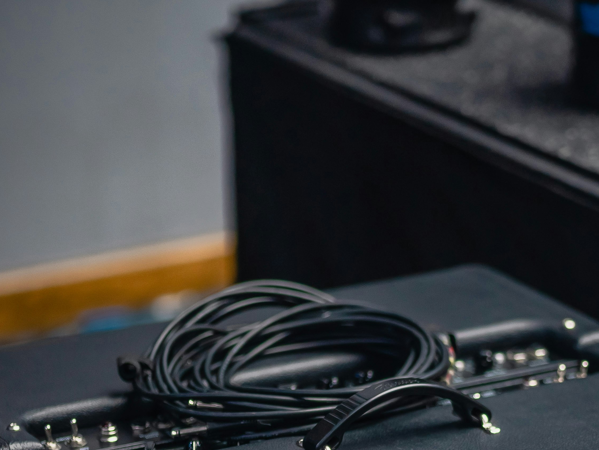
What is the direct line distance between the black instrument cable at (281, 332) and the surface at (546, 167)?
About 49 cm

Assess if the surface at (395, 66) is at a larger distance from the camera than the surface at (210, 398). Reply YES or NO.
YES

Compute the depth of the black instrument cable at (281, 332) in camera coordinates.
About 268 cm

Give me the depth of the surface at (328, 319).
About 268 cm

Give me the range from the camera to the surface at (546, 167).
About 305 cm

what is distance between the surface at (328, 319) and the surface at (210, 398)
About 19 cm

